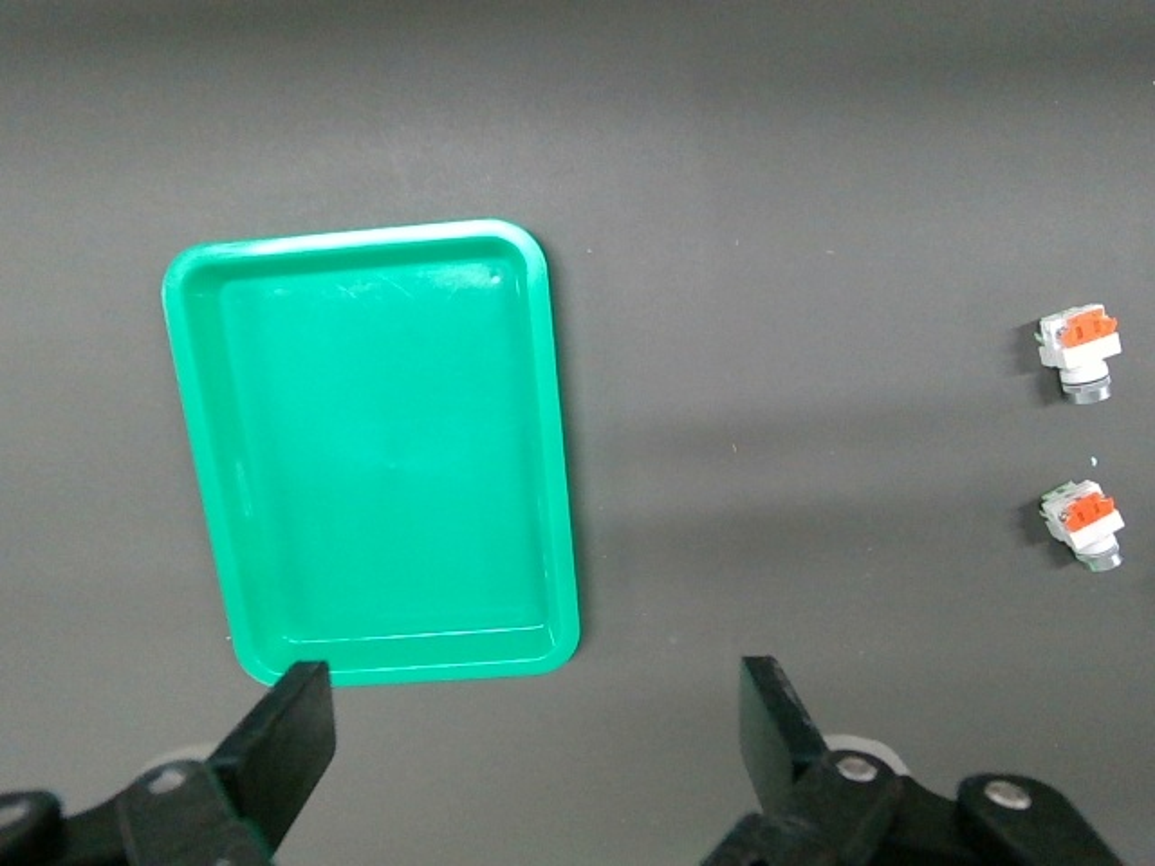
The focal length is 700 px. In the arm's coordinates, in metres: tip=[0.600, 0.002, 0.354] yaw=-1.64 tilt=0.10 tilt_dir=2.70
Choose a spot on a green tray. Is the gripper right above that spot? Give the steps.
Green tray: at (369, 451)
Going straight down, the gripper lands at: (586, 437)
Offset right in the picture ≈ -0.163 m
Offset up in the picture ≈ -0.008 m
Picture right, in the arm's axes = (cos(yaw), sin(yaw)) = (cos(-1.64), sin(-1.64)) = (-0.069, -0.998)
Picture up, in the arm's axes = (-sin(yaw), cos(yaw)) = (0.998, -0.069)
Move = offset right * picture right + offset up * picture up = -0.163 * (-0.069, -0.998) + (-0.008) * (0.998, -0.069) = (0.003, 0.163) m
Target = tip + move = (0.600, 0.002) + (0.003, 0.163) = (0.603, 0.165) m
Length of the move = sqrt(0.003^2 + 0.163^2) = 0.163 m
Lined up (within 0.02 m)? 0.163 >= 0.02, so no
